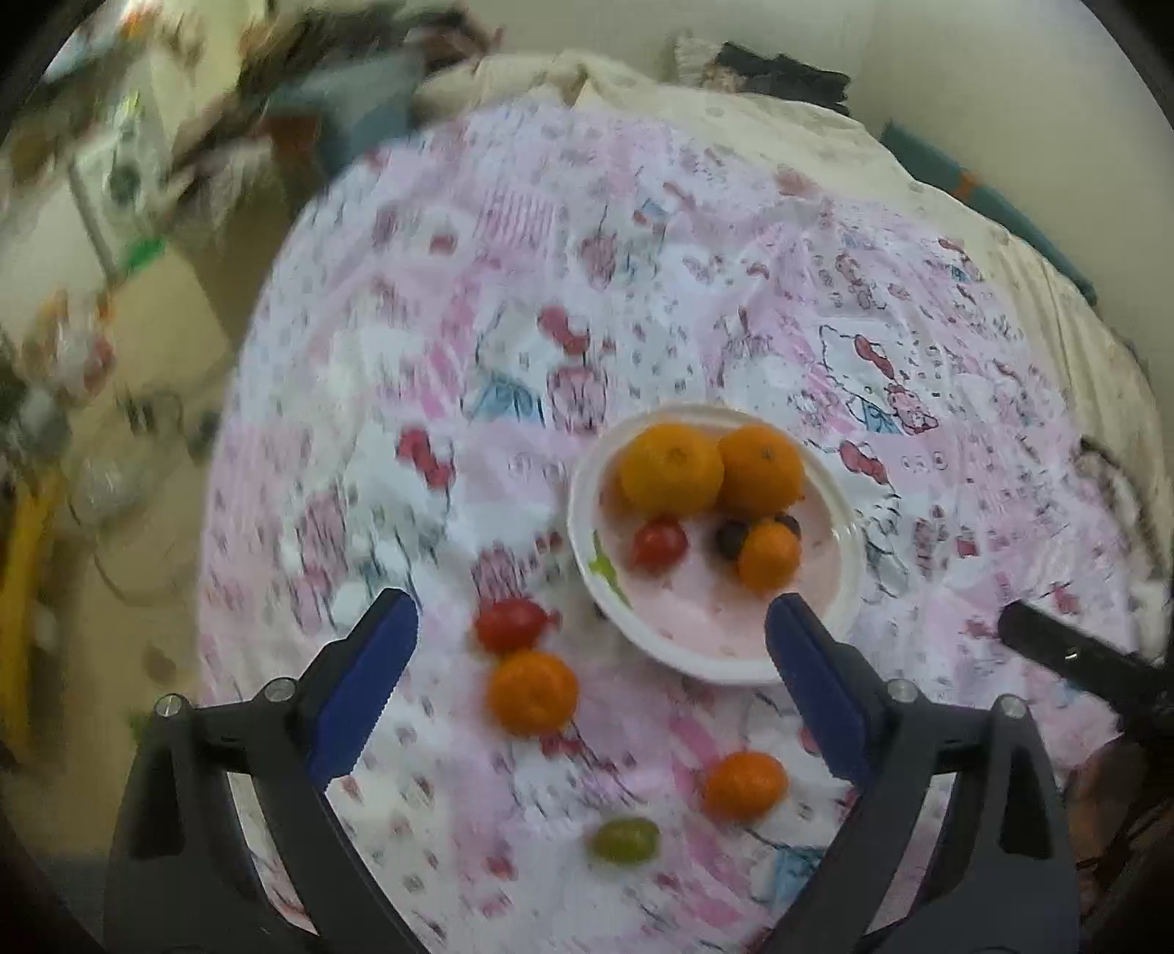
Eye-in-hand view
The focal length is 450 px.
Operator: To put the white plate seen at (843, 579) at the image centre by sliding the object itself, should it move left or right?
Robot: left
Operator: If the green grape seen at (624, 839) and the red tomato seen at (658, 543) were lined up directly in front of the lens without changing how far each is from it, which would stay fully visible, the green grape seen at (624, 839) or the red tomato seen at (658, 543)?
Robot: the green grape
Operator: In a nearest-first ordering of the red tomato seen at (658, 543) and the green grape seen at (624, 839) by distance from the camera, would placing the green grape seen at (624, 839) second be correct or wrong?
Robot: wrong
Operator: For the part of the white plate seen at (843, 579) to be deleted by the crop, which half of the frame should be trimmed off, right or left?
Robot: right
